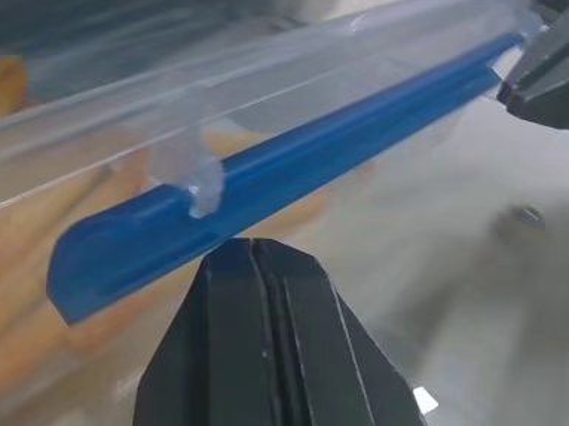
- the spot at <332, 327> z-depth: 0.071 m.
- the spot at <205, 104> range from camera: 0.097 m.
- nearer of the spot at <280, 189> and the spot at <534, 98>: The spot at <280, 189>.
- the spot at <535, 264> depth estimate: 0.227 m.
- depth of the spot at <100, 303>: 0.092 m.
- the spot at <450, 391> depth estimate: 0.177 m.
